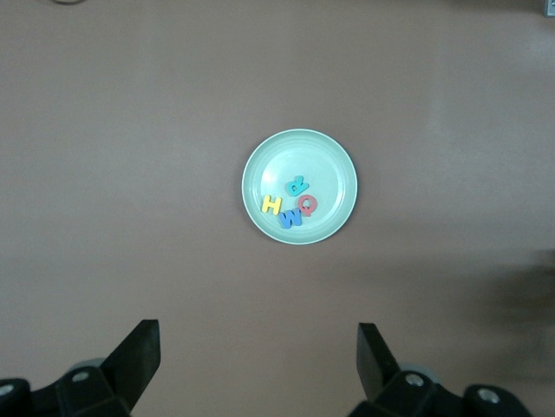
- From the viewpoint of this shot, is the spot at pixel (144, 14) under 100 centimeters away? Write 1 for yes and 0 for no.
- 1
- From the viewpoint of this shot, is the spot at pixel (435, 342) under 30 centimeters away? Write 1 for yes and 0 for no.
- 0
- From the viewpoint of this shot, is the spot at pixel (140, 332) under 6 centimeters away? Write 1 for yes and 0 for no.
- 0
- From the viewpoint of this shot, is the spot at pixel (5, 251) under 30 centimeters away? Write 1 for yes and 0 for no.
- 0
